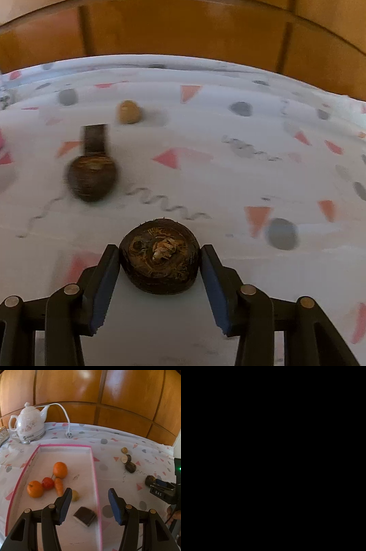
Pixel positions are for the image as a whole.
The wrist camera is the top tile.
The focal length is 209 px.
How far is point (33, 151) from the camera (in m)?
0.194
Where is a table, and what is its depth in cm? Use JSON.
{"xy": [299, 194], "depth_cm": 16.5}
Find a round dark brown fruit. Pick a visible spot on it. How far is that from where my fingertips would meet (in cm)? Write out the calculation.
Where the fingertips would meet: at (161, 250), depth: about 12.9 cm
Round dark brown fruit: at (160, 264), depth: about 10.0 cm
Forward = object depth - fingertip depth = 10.0 - 12.9 = -2.9 cm
Right of the fingertips: about -0.1 cm
Down from the fingertips: about -0.1 cm
Total distance = sqrt(forward^2 + right^2 + down^2) = sqrt((-2.9)^2 + (-0.1)^2 + (-0.1)^2) = 2.9 cm
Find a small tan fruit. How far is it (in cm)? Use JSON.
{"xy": [130, 112], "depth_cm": 21.4}
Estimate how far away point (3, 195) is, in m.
0.156
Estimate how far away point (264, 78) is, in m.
0.307
